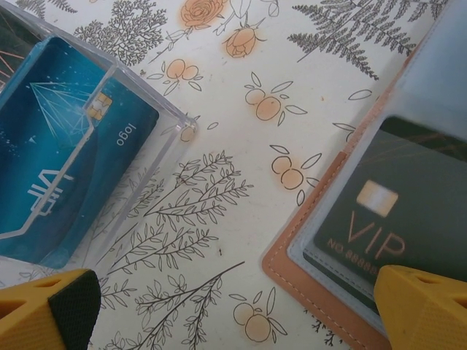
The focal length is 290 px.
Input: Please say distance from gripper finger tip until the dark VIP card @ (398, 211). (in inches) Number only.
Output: 2.5
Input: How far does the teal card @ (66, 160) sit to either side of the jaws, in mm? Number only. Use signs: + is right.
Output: -74
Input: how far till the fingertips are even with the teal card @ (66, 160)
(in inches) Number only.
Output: 1.8
